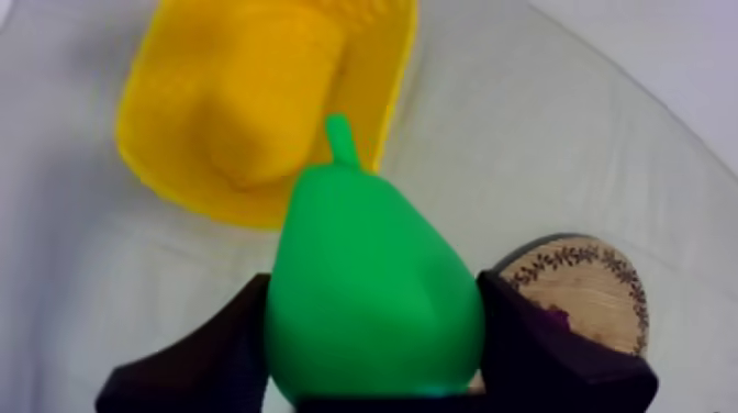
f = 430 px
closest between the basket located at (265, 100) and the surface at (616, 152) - the basket located at (265, 100)
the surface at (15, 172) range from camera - 33 centimeters
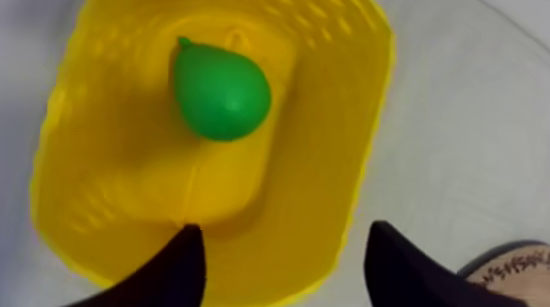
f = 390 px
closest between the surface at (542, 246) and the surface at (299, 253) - the surface at (299, 253)
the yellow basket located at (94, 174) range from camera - 24 centimeters
